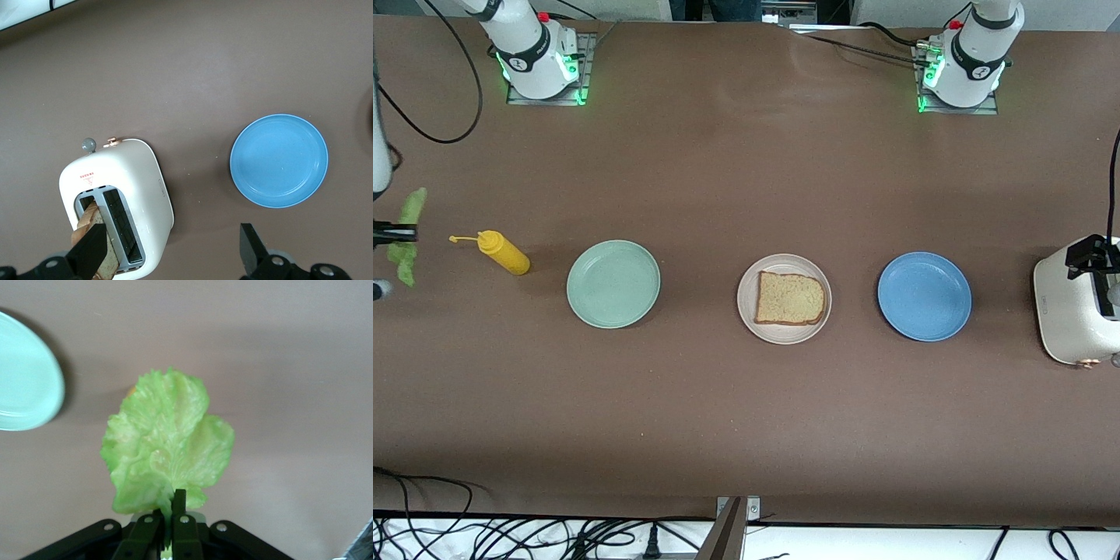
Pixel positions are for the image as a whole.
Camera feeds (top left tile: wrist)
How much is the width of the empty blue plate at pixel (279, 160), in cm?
20.0 cm
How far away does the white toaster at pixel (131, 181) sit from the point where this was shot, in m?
I'd estimate 0.351 m.
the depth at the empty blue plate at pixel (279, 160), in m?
Estimated at 0.481 m.
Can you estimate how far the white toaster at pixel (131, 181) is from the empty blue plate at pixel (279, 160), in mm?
Approximately 313 mm.
